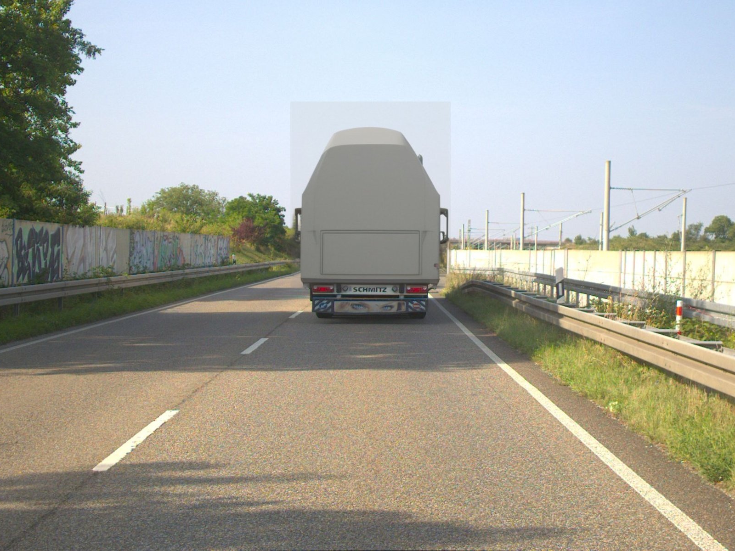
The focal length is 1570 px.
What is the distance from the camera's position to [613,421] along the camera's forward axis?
1387 centimetres

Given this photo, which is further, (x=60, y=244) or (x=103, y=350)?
(x=60, y=244)

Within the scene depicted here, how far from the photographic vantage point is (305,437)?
496 inches

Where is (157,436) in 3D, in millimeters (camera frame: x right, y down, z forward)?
(-1665, 1270, 12489)

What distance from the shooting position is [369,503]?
9409mm

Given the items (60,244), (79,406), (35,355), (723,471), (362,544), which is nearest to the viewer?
(362,544)

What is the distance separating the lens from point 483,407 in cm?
1499

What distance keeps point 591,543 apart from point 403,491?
1.93m

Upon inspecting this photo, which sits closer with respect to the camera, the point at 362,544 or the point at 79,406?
the point at 362,544

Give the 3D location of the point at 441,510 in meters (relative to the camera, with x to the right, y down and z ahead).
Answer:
(0.43, 1.36, 9.19)

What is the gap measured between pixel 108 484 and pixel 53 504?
755 millimetres

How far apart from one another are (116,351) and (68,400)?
7.27 m

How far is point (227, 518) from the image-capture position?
8.78 metres

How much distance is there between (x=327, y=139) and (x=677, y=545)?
22.9 m

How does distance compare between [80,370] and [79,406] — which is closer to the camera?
[79,406]

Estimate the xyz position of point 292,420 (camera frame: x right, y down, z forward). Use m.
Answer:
(-0.66, 1.27, 13.86)

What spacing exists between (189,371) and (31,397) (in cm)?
352

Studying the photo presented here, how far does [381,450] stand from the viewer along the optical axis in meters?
11.7

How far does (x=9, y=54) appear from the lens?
28743 mm

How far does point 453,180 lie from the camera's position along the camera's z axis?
30.8 meters

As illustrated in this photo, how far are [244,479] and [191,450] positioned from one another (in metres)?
1.53

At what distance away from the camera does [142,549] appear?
7968 millimetres

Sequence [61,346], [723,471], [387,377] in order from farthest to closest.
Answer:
[61,346] > [387,377] > [723,471]
